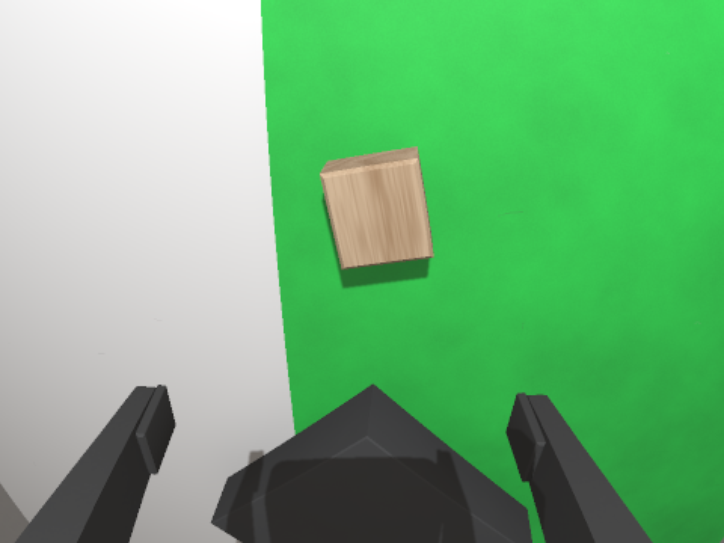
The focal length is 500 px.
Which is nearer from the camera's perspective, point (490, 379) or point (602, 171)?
point (602, 171)

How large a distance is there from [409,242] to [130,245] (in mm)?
135

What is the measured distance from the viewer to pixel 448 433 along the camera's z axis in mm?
258

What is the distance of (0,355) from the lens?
274mm

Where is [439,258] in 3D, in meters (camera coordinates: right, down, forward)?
(0.033, -0.005, 0.212)

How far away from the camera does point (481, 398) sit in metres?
0.245

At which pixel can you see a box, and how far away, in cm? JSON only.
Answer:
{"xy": [367, 486], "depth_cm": 22.8}

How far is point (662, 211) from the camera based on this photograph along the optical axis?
0.191 m

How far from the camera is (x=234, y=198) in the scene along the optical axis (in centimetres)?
20.9

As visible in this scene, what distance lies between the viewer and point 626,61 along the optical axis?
0.165 meters

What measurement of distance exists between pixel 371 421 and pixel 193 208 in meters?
0.125

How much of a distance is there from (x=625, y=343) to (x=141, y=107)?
0.819ft

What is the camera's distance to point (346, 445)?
0.219m

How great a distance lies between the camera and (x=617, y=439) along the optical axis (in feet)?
0.828

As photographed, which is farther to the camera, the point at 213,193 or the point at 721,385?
the point at 721,385

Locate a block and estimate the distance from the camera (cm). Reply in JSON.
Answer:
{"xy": [377, 208], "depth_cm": 18.1}

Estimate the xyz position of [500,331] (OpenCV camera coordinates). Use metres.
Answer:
(0.064, 0.028, 0.225)

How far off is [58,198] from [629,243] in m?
0.271
